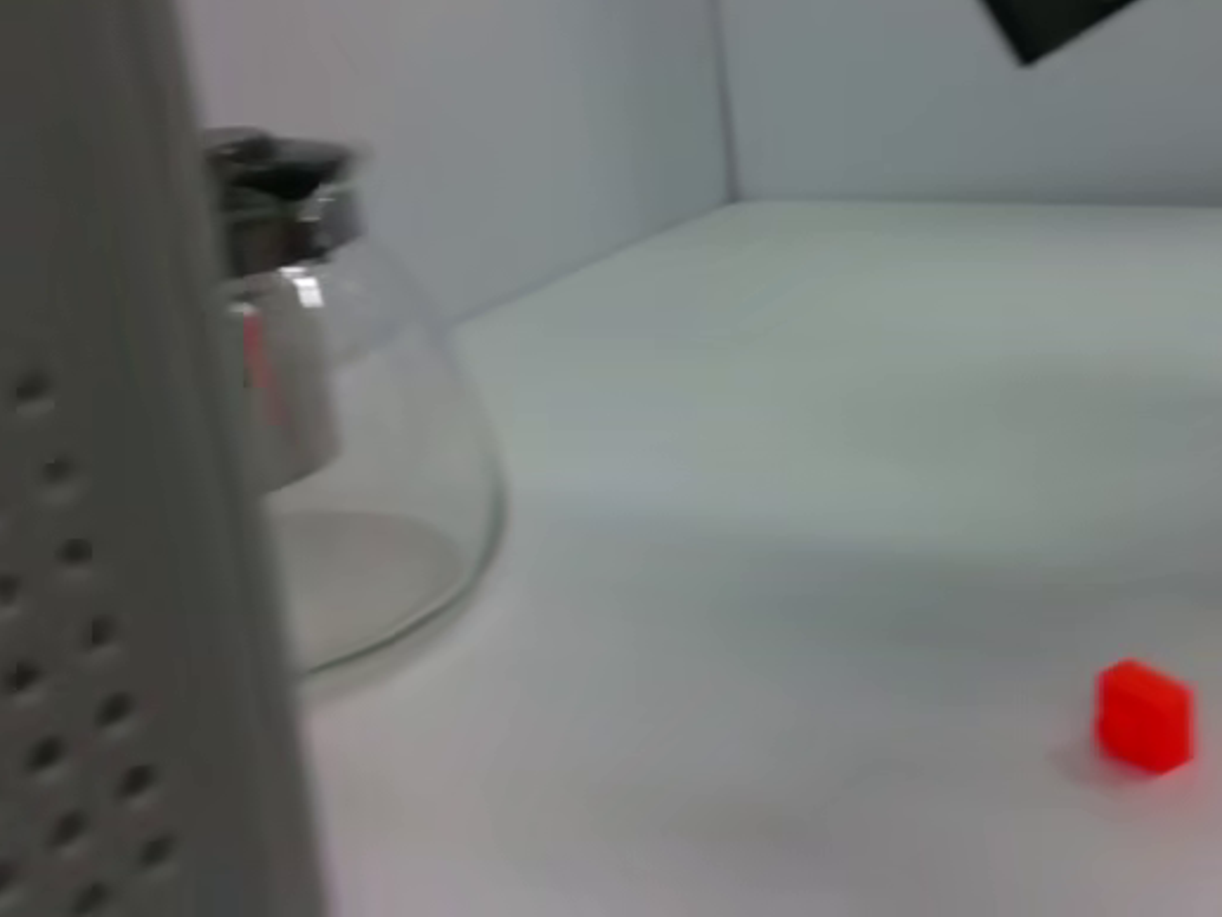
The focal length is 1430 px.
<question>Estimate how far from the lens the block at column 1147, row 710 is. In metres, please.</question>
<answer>The block at column 1147, row 710 sits about 0.273 m away.</answer>
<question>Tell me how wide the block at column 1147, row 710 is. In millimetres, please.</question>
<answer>My estimate is 18 mm.</answer>
